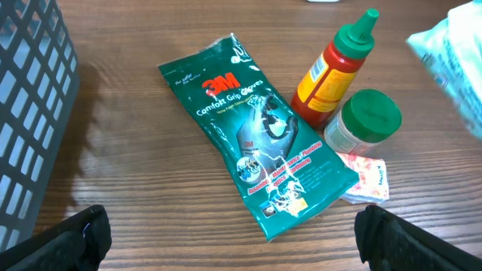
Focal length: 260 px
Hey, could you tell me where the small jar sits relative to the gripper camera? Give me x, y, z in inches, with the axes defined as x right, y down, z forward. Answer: [6.0, -0.2, 12.1]
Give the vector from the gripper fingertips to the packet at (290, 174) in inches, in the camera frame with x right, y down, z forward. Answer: [2.6, 1.0, 8.9]
